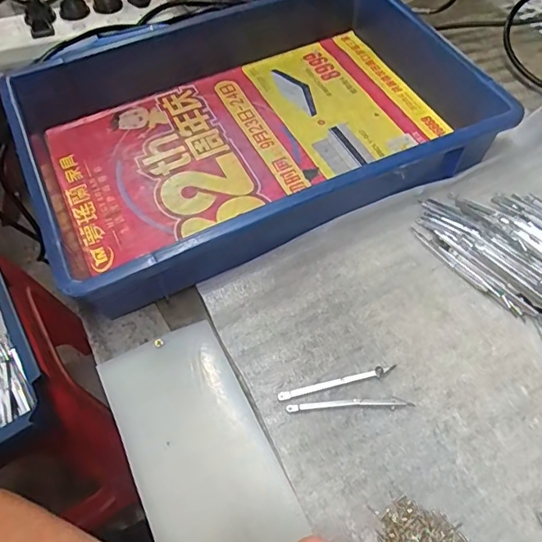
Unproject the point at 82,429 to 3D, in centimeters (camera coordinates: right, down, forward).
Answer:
(-22.4, 18.8, 59.9)

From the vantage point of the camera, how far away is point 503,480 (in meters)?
0.346

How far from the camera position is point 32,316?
64.7 centimetres

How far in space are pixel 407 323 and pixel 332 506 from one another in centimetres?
15.5

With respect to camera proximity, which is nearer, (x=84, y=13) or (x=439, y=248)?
(x=439, y=248)

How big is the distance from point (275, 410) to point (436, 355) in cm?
13.8

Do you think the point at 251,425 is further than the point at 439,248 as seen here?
No

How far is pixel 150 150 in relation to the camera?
1.696 feet

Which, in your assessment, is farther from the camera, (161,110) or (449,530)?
(161,110)

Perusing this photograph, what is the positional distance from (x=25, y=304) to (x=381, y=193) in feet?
1.551

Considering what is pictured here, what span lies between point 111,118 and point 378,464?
1.433ft

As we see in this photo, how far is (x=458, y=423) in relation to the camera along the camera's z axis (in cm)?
36.8

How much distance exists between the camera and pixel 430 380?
38.6cm

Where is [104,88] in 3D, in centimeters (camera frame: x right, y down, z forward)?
(-17.6, -19.4, 52.1)

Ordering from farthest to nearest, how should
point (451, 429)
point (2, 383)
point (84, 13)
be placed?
point (84, 13)
point (2, 383)
point (451, 429)

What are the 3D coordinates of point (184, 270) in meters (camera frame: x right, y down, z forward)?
(-0.069, -0.001, 0.395)

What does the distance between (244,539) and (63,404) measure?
35.0 cm

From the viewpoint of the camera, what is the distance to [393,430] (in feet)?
1.204

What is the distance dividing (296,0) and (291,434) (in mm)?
460

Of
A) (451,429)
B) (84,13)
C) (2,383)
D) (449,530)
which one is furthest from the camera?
(84,13)

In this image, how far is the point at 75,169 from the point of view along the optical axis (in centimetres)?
50.3

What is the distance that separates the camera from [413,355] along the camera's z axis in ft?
1.304

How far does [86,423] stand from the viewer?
1.968 feet
